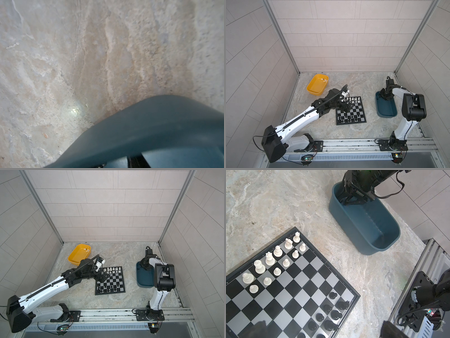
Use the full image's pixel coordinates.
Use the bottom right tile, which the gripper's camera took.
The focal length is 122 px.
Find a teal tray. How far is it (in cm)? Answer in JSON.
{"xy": [353, 236], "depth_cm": 38.9}
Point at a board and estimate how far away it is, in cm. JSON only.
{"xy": [287, 301], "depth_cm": 26.7}
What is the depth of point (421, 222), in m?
0.57
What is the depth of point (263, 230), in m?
0.33
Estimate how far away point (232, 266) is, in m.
0.28
